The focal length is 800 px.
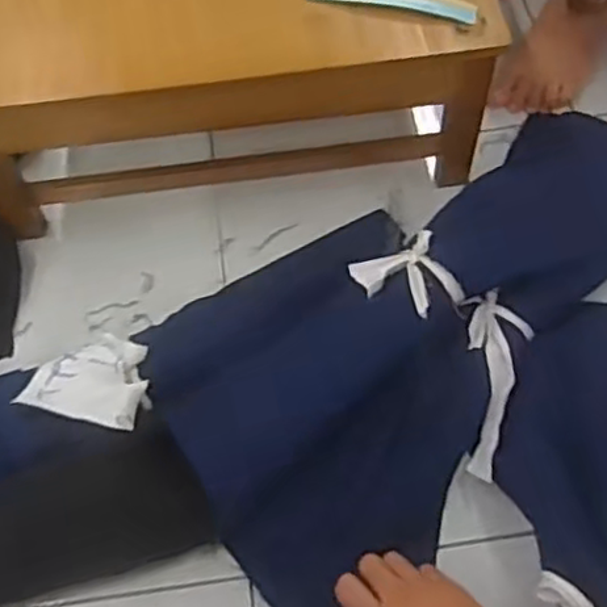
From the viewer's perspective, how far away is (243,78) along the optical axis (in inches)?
25.91

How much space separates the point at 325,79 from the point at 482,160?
27.8cm

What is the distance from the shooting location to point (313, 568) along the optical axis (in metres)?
0.64

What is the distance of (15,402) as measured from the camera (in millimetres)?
669

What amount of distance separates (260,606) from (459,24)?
0.49m

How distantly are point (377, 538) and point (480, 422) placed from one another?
0.392 ft

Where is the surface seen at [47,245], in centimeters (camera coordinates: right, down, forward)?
(-25.5, -6.1, 79.7)

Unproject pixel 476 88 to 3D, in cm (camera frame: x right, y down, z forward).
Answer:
(15.1, -18.8, 67.7)

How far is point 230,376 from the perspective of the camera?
0.64 metres

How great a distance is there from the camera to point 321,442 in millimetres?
647

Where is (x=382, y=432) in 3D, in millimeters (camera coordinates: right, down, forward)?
(61, 95, 655)

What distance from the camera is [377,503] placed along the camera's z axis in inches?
25.57

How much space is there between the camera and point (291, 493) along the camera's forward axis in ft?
2.11

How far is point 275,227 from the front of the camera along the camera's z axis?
2.670 feet

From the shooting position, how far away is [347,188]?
0.82 metres

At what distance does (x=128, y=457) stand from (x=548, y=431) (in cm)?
33.1
